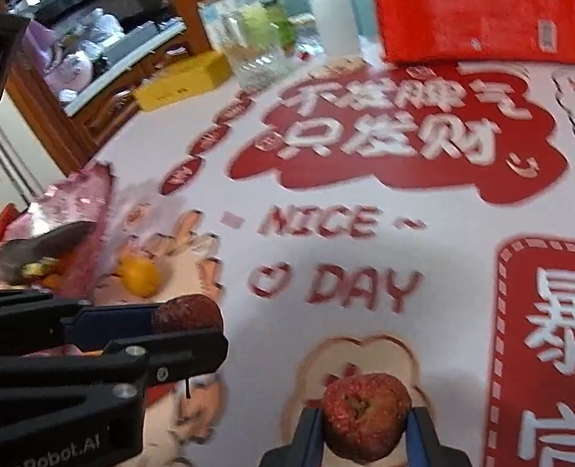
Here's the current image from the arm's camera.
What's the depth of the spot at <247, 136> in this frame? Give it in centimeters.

42.6 cm

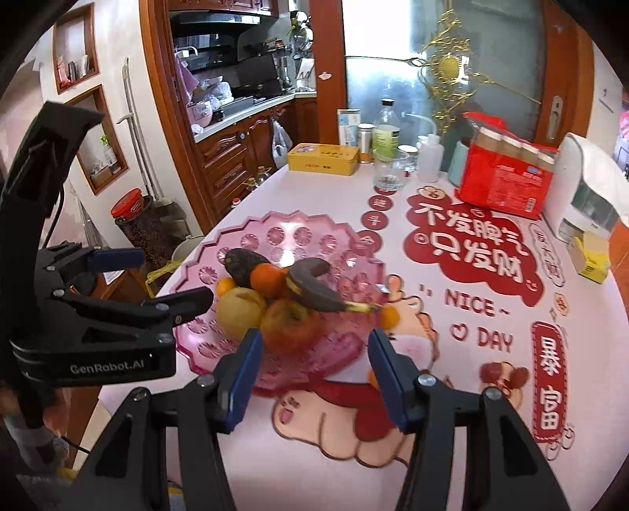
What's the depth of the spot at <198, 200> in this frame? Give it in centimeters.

115.5 cm

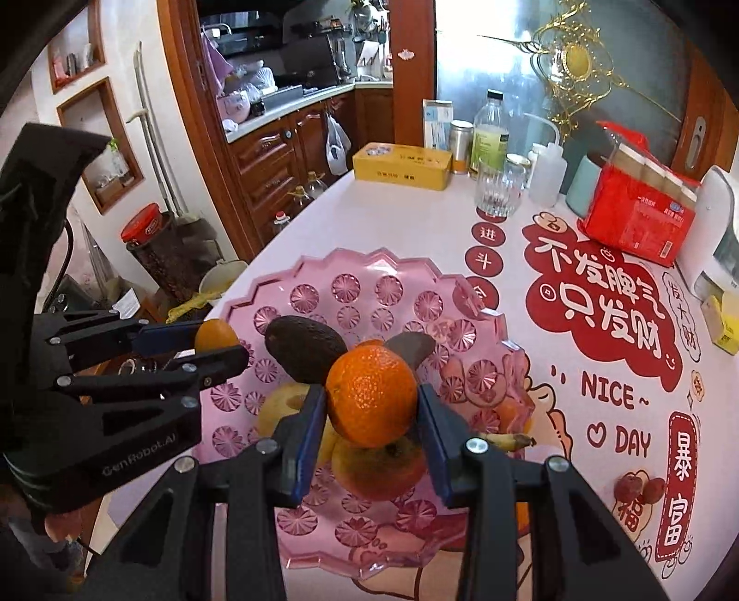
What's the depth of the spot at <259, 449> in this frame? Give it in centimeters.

7.5 cm

